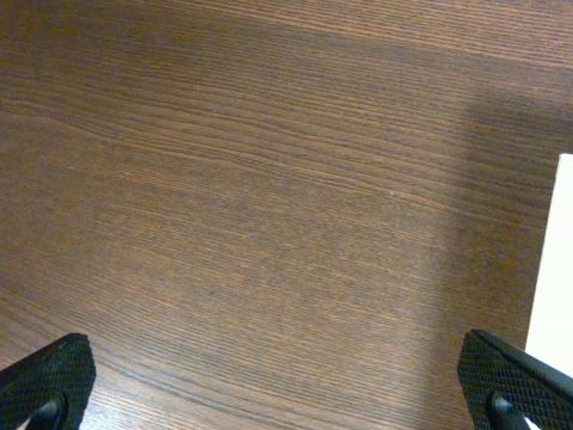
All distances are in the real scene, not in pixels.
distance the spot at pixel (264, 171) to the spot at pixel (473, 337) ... 19.7cm
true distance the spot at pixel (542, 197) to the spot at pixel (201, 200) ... 22.2cm
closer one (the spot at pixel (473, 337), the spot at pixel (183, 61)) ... the spot at pixel (473, 337)
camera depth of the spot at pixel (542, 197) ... 24.3cm
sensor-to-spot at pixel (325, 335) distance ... 25.4cm
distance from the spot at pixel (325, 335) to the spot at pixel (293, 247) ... 6.1cm
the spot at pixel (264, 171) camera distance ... 26.9cm
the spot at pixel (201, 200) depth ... 27.4cm
